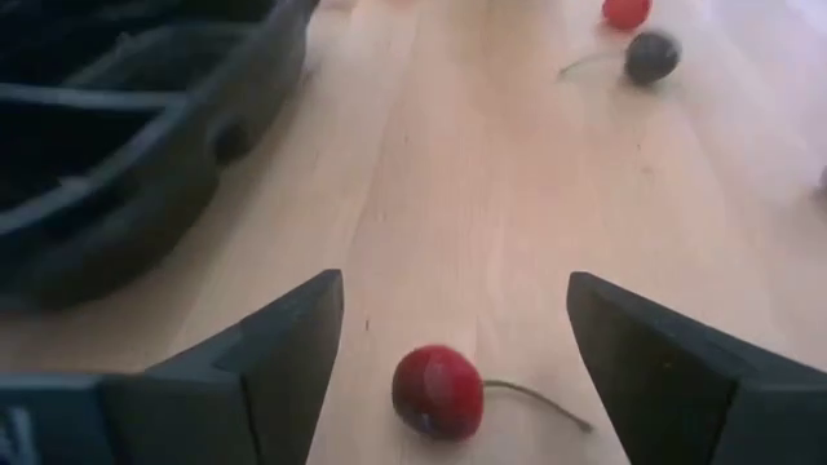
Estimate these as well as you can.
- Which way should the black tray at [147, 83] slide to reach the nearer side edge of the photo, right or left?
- Left
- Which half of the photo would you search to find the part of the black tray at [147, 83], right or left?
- Left
